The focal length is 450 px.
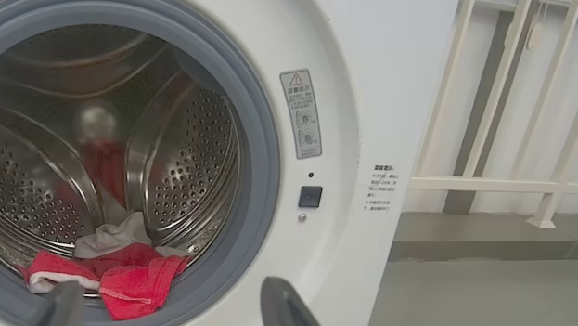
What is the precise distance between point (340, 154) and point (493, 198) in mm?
1626

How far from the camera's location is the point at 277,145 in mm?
443

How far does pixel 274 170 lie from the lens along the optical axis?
44.8cm

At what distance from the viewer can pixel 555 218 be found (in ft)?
6.402

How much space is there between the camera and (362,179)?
467mm

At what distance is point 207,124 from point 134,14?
396 mm

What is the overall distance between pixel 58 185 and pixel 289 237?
0.448 m

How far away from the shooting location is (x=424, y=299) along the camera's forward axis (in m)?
1.336

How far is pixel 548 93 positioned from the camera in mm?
1750

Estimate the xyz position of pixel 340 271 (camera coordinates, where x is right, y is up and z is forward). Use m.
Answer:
(0.055, -0.114, 0.487)

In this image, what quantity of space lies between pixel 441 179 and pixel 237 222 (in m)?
1.384

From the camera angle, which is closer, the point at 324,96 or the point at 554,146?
the point at 324,96

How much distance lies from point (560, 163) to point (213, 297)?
5.504 feet

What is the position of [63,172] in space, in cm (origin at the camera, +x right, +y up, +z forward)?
(-36.9, -0.8, 70.2)

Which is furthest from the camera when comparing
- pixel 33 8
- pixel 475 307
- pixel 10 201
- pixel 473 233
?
pixel 473 233

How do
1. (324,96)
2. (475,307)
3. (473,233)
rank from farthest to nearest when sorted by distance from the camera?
(473,233) → (475,307) → (324,96)

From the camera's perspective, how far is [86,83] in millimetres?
684

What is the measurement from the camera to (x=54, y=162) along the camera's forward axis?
2.281 ft

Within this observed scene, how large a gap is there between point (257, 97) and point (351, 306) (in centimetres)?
25.0

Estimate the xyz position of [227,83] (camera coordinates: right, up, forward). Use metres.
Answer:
(-0.053, 0.068, 0.409)

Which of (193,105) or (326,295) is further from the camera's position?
(193,105)

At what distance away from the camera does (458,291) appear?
4.656ft

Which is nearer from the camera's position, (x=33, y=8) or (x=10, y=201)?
(x=33, y=8)
